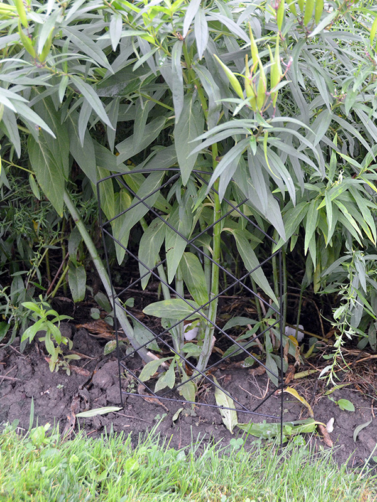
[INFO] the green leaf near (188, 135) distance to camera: 962 mm
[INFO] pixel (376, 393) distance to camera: 1238 mm
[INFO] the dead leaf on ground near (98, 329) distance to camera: 1408 mm
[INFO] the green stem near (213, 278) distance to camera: 1129 mm
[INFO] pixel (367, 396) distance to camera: 1235 mm
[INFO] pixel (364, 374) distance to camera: 1279 mm
